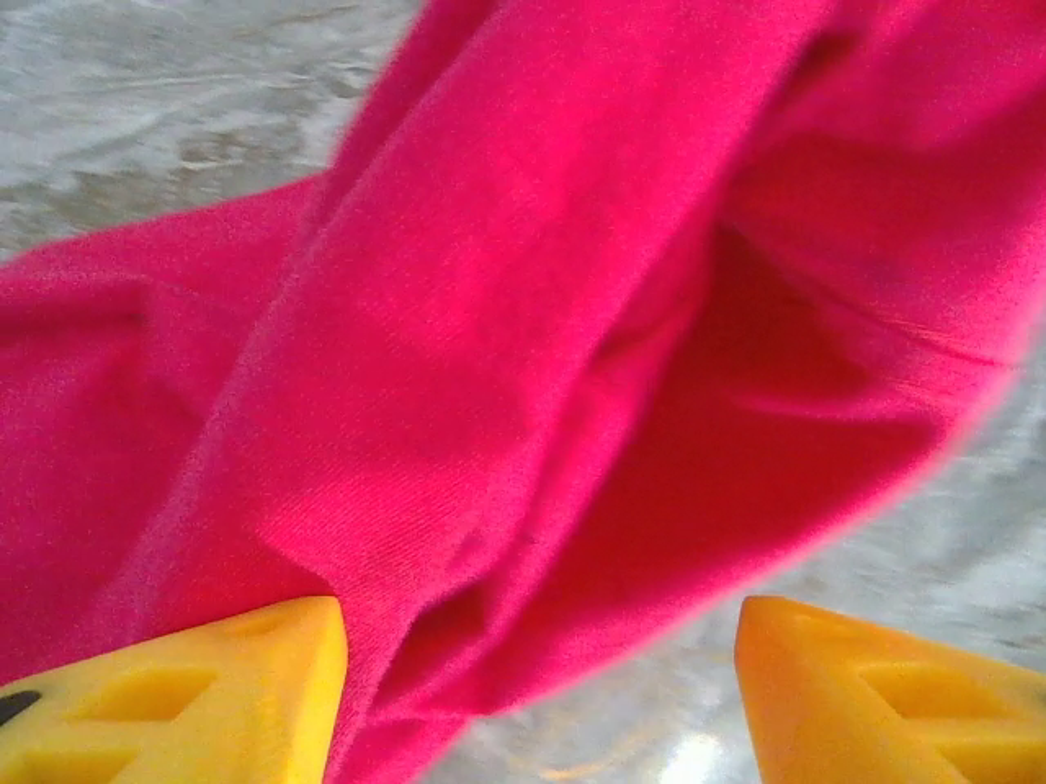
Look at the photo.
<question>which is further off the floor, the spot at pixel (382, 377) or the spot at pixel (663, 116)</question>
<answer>spot at pixel (663, 116)</answer>
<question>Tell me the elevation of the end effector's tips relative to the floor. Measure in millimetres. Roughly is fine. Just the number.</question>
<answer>131</answer>
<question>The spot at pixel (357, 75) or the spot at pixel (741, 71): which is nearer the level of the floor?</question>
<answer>spot at pixel (357, 75)</answer>
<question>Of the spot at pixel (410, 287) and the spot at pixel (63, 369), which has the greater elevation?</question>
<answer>spot at pixel (410, 287)</answer>
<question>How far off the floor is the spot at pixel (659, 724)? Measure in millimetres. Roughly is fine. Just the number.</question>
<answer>0</answer>
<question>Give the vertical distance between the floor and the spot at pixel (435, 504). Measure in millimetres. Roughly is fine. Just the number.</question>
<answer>138</answer>
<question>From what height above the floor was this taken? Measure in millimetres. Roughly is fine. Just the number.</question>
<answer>224</answer>
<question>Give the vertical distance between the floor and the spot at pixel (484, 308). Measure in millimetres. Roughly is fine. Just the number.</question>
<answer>156</answer>
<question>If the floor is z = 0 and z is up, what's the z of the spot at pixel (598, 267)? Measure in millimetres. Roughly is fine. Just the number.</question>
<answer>162</answer>
